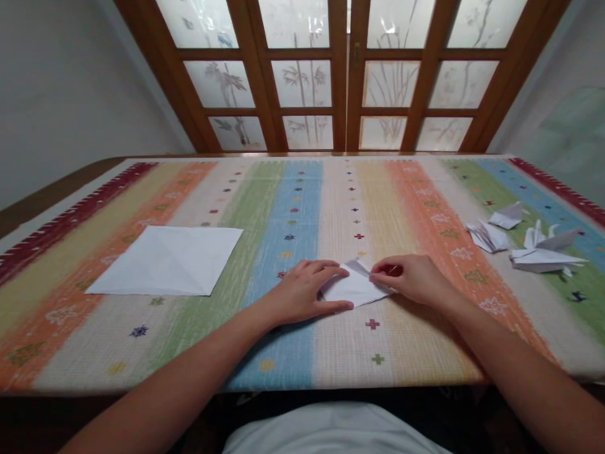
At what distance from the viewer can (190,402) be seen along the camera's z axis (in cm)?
27.8

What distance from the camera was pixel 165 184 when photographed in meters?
0.804

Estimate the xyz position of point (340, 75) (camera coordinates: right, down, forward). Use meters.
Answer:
(0.286, -1.419, 1.860)

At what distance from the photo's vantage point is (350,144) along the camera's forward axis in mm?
2330

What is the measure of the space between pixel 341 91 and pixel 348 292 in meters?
2.160

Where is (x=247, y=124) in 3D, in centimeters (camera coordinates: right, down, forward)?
(-42.8, -110.0, 221.1)

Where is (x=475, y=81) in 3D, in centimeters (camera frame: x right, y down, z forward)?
(121.3, -134.9, 169.5)

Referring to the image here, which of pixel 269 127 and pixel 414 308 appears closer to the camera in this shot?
pixel 414 308

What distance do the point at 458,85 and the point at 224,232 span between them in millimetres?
2208

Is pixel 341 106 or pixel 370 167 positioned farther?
pixel 341 106

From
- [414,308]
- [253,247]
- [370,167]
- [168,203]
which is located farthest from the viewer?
[370,167]

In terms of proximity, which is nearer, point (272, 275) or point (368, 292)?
point (368, 292)

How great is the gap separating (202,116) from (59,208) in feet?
5.881

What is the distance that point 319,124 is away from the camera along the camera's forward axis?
2.189 meters

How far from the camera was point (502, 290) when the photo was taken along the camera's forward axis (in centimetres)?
37.2

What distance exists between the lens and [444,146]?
2.135 m

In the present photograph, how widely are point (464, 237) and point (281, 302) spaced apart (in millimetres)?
414

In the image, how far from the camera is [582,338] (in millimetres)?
294

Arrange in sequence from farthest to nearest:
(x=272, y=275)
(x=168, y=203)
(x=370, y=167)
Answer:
1. (x=370, y=167)
2. (x=168, y=203)
3. (x=272, y=275)

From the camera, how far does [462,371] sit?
0.282m

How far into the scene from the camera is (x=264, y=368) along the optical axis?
32.2cm

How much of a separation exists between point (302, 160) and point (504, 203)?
2.036ft

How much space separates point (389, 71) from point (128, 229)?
211.4 centimetres
